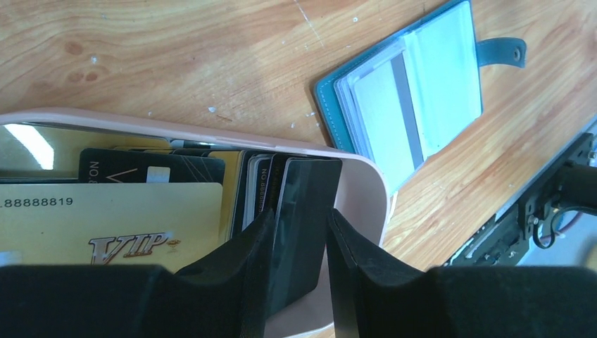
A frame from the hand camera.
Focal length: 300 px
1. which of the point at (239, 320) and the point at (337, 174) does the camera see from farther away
The point at (337, 174).
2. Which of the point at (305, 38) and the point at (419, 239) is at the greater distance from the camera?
The point at (419, 239).
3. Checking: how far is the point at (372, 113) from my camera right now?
7.5 inches.
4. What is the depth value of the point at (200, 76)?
5.7 inches.
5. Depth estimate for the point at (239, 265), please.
3.0 inches.
